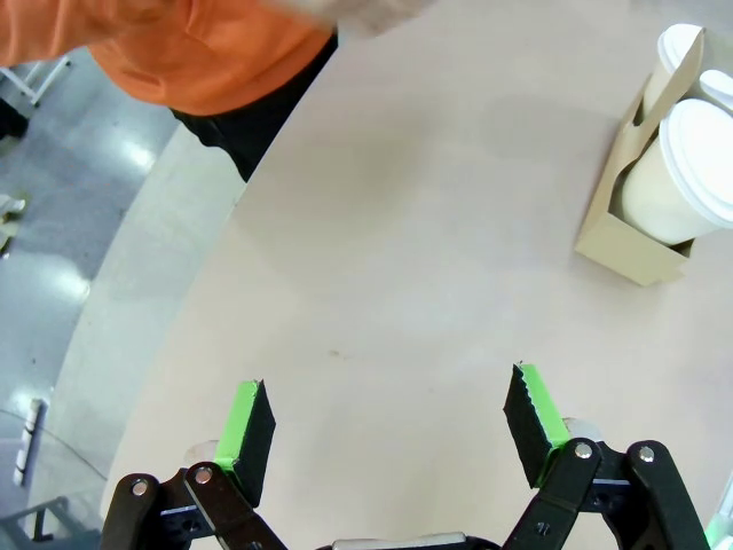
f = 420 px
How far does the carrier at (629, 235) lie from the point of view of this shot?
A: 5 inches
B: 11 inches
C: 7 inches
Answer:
B
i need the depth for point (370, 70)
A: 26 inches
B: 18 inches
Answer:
B
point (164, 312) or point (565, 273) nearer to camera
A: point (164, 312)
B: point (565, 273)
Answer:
B
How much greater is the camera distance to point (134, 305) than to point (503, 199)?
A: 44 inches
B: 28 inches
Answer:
A
